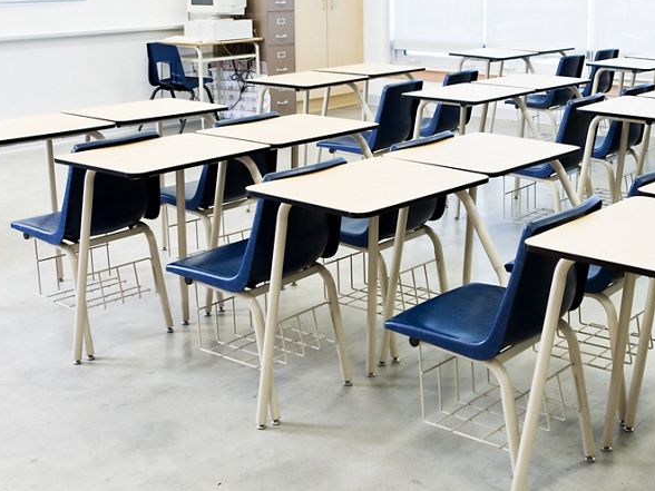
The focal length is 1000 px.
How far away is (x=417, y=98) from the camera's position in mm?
5751

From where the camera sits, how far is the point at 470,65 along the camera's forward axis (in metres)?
10.3

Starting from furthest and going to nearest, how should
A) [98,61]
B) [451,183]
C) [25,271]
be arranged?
[98,61] → [25,271] → [451,183]

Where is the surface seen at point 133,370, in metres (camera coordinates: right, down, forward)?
(-0.70, 0.45, 3.83)

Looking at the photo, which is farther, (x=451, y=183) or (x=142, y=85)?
(x=142, y=85)

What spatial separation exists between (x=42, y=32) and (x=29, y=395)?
5610mm

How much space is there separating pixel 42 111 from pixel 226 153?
208 inches

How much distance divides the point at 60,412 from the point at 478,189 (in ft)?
12.8

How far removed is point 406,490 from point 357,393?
69cm

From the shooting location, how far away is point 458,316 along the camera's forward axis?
2.88 meters

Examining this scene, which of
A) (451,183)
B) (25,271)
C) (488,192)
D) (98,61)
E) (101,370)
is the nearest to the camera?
(451,183)

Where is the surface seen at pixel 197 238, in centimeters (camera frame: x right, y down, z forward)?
(-68, -4, 548)

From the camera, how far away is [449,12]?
10.3 metres

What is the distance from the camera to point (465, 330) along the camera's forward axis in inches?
109

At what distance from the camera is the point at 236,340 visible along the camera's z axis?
4.06 m

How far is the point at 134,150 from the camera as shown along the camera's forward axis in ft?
13.1

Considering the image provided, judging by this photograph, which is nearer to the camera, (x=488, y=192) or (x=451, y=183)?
(x=451, y=183)

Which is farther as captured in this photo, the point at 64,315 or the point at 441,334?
the point at 64,315

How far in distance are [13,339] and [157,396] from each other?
36.2 inches

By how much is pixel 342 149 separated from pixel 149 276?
5.89 feet

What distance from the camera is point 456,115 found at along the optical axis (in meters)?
6.15

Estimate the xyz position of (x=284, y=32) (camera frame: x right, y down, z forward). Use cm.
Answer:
(-42, -209, 987)

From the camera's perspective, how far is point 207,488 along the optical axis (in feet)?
9.68
